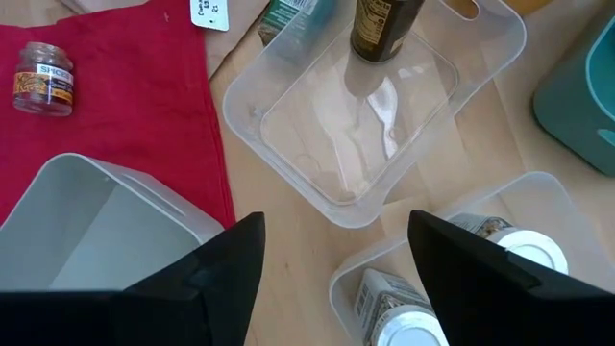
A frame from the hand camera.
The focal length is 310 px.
> Q: how far are the fingertips from the dark jar @ <384, 24> (inches)?
7.2
